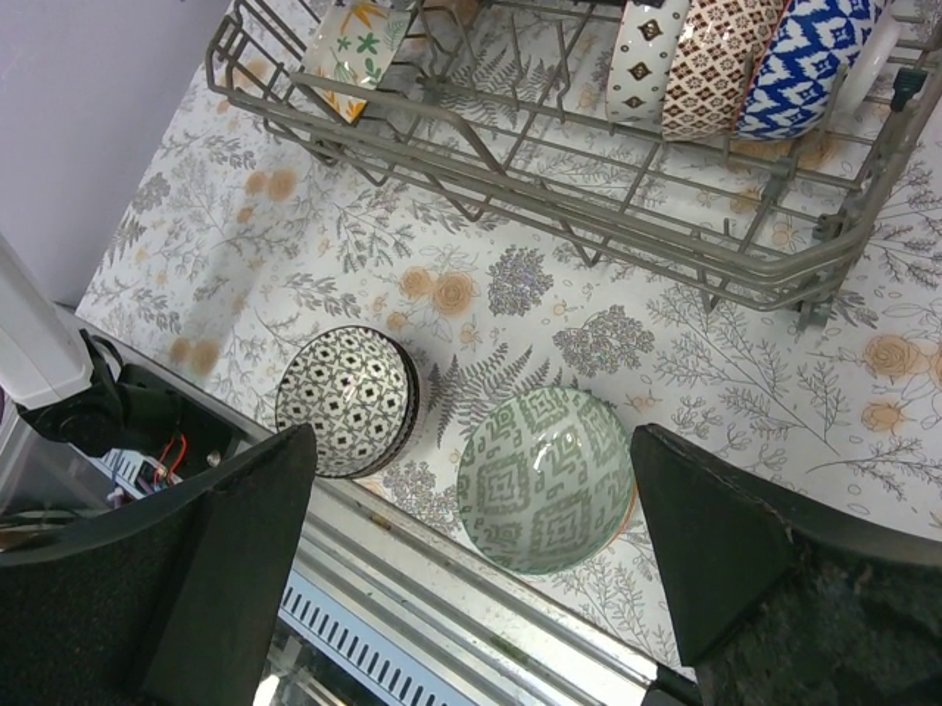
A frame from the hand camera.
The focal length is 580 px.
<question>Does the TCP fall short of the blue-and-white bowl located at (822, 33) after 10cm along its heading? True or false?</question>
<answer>true</answer>
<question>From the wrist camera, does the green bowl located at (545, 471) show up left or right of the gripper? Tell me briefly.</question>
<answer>Right, as far as I can tell.</answer>
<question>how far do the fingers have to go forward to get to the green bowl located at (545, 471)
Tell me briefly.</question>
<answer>Looks like 11.7cm.</answer>
